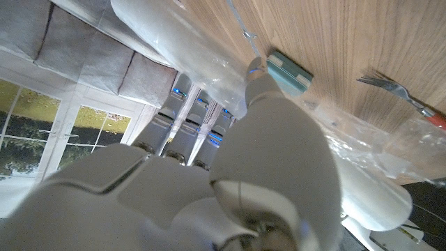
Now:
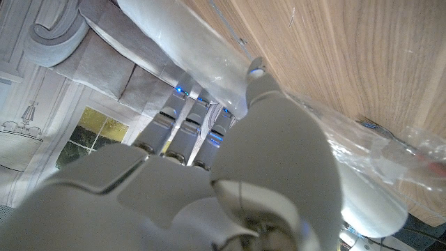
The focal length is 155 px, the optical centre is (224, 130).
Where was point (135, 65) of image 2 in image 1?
[51, 6]
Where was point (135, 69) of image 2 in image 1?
[52, 12]
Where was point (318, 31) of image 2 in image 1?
out of view
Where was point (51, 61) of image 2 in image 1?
out of view
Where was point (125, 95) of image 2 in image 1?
[42, 53]
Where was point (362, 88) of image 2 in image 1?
[393, 18]
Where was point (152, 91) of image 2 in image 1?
[87, 49]
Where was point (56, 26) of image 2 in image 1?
out of view
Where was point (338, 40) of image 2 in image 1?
out of view
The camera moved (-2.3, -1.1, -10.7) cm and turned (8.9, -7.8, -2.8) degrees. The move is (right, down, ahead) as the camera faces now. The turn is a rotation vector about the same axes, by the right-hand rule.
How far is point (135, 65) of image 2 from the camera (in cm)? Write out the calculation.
In image 1: (51, 6)
Lens distortion: small, but non-square pixels can throw off triangulation
Depth ≈ 59.2 cm
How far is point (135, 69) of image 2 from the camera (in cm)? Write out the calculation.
In image 1: (52, 12)
Lens distortion: small, but non-square pixels can throw off triangulation
Depth ≈ 59.6 cm
